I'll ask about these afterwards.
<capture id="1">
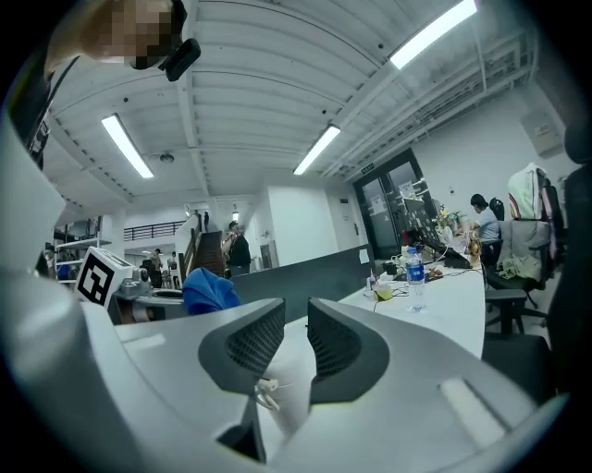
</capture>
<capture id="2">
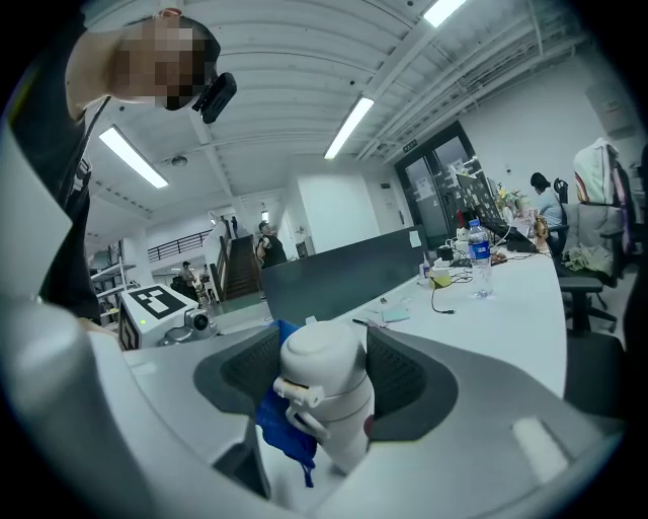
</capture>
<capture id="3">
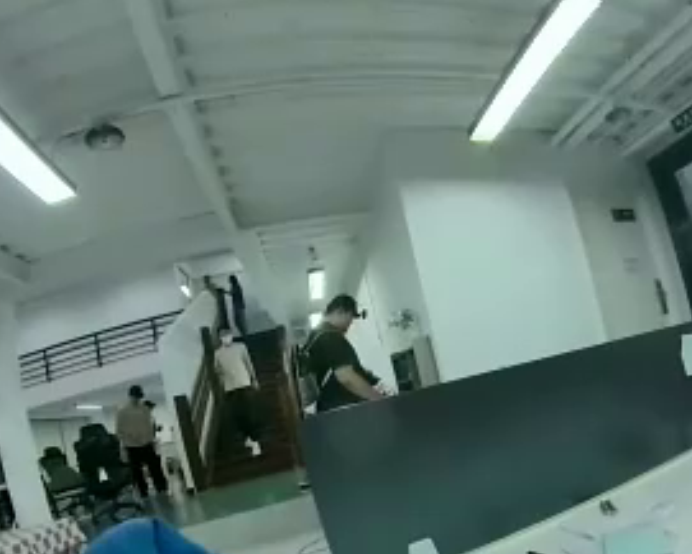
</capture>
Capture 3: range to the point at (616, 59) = 2.27 m.
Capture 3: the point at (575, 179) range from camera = 3.00 m.
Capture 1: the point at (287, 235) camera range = 2.70 m.
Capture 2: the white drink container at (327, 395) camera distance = 0.07 m.
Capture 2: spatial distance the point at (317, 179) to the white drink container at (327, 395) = 2.98 m.
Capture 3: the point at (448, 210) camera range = 2.79 m.
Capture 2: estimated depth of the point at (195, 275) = 4.46 m.
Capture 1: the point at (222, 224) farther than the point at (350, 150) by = 1.98 m.
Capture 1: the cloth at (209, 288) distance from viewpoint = 0.16 m.
